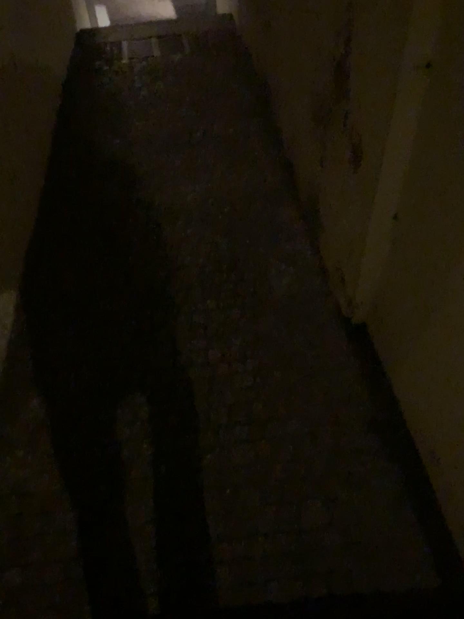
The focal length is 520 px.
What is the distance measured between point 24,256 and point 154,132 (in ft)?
3.95

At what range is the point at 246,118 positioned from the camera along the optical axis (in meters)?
3.08

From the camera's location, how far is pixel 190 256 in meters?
2.26

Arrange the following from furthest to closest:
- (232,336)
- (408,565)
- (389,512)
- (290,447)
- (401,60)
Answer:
(232,336) → (290,447) → (389,512) → (408,565) → (401,60)

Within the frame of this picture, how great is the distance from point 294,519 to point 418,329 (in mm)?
647

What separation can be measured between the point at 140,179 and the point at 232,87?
3.70 ft

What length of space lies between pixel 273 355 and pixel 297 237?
672 mm

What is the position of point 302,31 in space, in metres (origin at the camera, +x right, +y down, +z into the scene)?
(0.28, -1.08, 2.06)

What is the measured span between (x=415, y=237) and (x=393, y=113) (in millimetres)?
338

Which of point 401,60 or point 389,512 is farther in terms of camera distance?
point 389,512

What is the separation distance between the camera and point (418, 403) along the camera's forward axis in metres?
1.54

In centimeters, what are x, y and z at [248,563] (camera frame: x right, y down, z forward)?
(5, 70, 139)

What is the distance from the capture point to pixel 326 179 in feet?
6.46

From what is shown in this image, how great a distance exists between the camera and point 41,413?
1740mm

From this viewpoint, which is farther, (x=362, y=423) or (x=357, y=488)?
(x=362, y=423)

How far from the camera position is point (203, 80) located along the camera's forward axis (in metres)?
3.49

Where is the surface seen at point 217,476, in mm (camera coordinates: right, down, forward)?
(-41, 523, 1560)

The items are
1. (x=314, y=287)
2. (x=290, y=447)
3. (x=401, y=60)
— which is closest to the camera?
(x=401, y=60)

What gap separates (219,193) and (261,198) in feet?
0.69

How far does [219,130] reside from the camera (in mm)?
2996

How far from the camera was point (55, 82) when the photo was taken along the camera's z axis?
3143mm

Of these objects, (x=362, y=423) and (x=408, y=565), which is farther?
(x=362, y=423)

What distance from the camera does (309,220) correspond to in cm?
234
